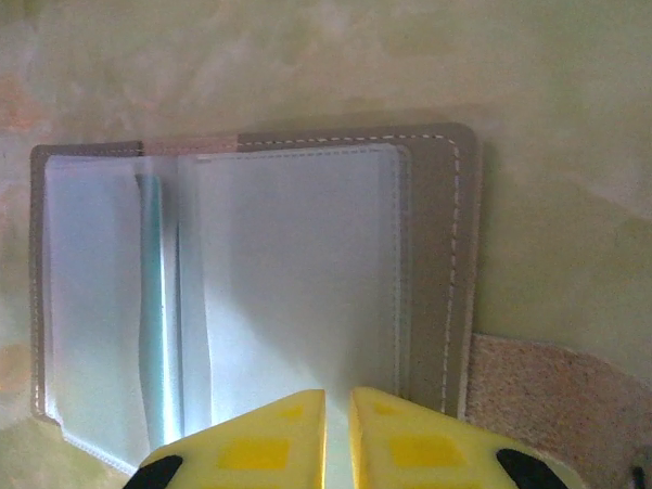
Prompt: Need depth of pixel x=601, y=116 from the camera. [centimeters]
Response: 7.2 centimeters

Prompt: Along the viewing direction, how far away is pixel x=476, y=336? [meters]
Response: 0.082 meters

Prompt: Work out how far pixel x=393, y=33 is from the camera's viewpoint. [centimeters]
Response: 9.0 centimeters

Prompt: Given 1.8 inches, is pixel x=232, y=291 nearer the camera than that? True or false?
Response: false

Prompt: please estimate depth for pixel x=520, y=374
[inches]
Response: 3.1 inches

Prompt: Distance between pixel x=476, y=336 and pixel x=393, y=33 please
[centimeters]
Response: 6.6 centimeters

